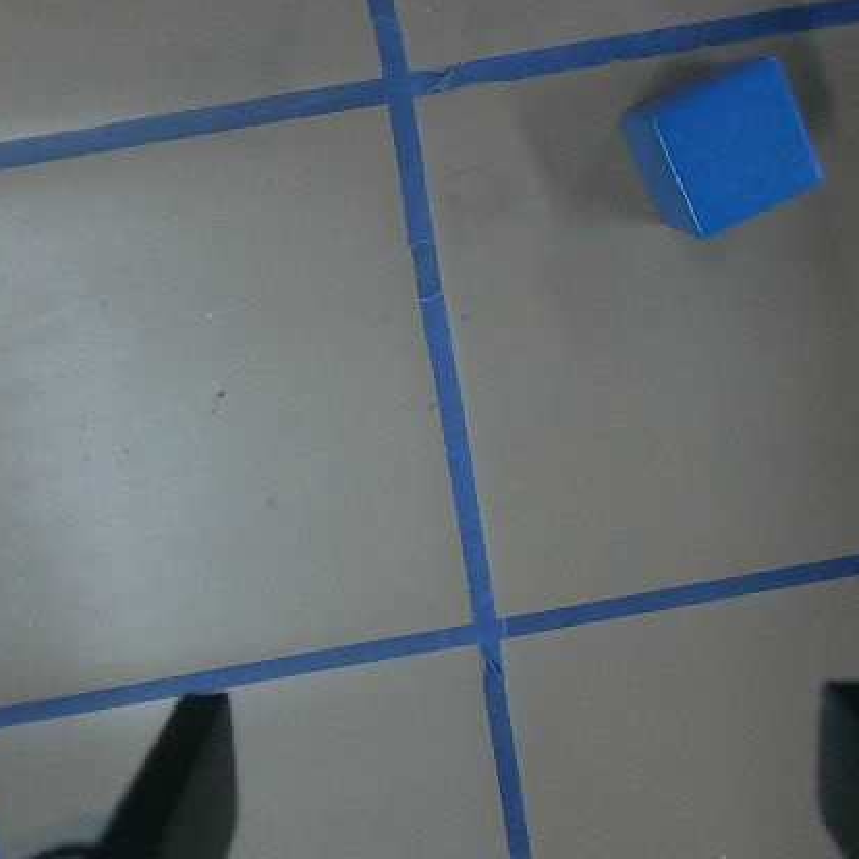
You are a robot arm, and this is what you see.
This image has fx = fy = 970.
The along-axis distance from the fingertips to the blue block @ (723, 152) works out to 19 centimetres.
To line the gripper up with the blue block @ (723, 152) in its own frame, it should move 8 centimetres to the right and 11 centimetres up.
